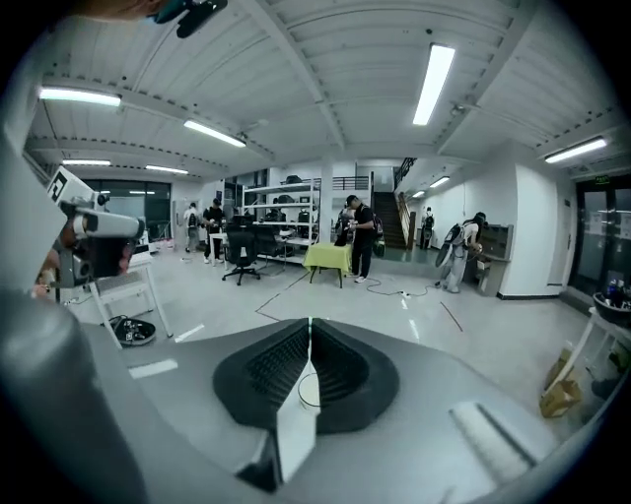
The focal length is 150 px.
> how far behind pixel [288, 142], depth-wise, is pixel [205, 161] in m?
0.57 m
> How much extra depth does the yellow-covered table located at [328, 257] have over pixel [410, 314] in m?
0.76 m
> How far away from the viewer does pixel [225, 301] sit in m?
1.90 m
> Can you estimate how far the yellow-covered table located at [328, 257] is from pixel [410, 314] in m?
1.48 m
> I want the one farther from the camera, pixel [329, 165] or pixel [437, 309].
pixel [329, 165]
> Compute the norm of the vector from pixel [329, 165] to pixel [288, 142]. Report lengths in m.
1.18 m
